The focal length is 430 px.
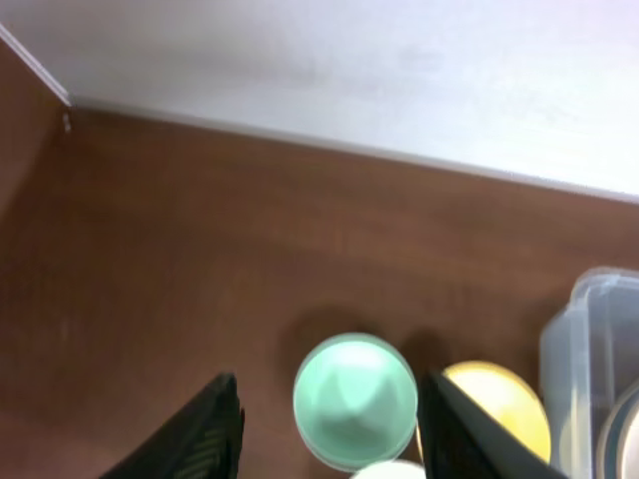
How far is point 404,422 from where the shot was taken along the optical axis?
419mm

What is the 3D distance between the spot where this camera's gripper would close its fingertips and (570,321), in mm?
326

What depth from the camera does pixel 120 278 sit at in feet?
1.820

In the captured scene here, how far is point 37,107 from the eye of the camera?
25.10 inches

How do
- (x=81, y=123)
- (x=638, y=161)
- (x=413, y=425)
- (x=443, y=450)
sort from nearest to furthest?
(x=443, y=450)
(x=413, y=425)
(x=638, y=161)
(x=81, y=123)

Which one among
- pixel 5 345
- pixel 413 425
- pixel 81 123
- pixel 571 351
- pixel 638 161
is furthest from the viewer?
pixel 81 123

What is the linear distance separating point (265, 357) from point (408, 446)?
0.589 feet

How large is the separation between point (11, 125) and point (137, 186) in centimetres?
19.2

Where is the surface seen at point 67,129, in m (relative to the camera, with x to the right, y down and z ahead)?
(-0.380, -0.165, 0.660)

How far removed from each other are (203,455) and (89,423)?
1.679 ft

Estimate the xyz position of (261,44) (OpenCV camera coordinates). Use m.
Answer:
(-0.060, -0.203, 0.452)

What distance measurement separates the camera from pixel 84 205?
0.604 metres

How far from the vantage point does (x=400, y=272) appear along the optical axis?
51.2cm

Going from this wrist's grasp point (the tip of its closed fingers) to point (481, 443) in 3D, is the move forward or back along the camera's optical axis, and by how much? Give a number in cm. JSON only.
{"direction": "back", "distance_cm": 3.3}

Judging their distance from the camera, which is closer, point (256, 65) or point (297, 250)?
point (256, 65)

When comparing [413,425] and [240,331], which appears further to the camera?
[240,331]

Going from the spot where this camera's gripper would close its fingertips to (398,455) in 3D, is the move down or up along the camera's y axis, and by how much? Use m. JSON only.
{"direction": "down", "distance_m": 0.185}

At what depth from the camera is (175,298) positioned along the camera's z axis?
0.535 m

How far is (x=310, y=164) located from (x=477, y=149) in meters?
0.214

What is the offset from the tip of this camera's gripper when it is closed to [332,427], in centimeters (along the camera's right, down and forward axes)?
(1.1, 16.4, 35.8)

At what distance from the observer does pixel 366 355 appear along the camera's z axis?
18.26 inches

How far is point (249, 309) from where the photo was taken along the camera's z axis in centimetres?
51.8

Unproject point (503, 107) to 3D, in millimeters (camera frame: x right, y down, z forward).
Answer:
(187, -135, 431)

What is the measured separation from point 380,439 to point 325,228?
25.0cm

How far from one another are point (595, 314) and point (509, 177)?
0.200 m

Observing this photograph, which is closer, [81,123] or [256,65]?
[256,65]

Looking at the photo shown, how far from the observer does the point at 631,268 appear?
1.569 feet
